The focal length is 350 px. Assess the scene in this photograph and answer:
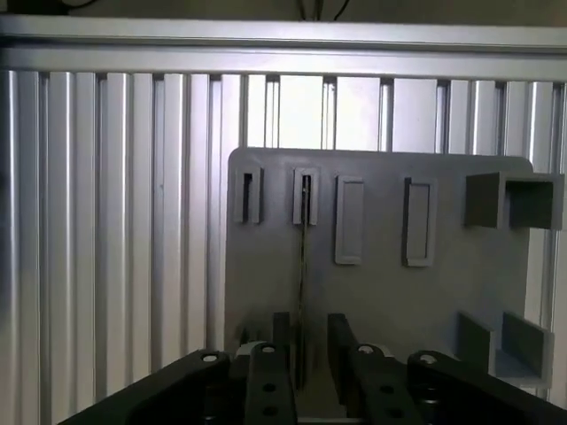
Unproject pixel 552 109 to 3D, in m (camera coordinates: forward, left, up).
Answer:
(0.243, -0.190, 0.076)

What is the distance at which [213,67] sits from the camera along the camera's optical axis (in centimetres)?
24.2

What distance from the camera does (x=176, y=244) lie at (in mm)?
245

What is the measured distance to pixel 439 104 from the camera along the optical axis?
0.246m

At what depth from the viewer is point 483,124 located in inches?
9.53

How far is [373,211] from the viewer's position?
235 mm

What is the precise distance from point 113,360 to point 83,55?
21.8cm

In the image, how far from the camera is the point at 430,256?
0.228m

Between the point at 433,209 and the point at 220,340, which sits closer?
the point at 433,209

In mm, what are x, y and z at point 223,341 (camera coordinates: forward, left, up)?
(243, 41, -87)

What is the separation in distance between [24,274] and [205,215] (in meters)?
0.138

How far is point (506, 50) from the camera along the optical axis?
0.795 feet

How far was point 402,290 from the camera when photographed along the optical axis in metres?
0.237

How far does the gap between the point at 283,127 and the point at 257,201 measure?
6.2cm

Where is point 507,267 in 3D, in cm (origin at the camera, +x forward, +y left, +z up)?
(23.8, -15.4, -3.5)

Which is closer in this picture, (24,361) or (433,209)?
(433,209)

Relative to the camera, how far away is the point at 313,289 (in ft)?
0.780

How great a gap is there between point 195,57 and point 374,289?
0.203 meters

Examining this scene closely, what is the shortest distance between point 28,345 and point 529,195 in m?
0.356

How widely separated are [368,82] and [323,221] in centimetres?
10.2
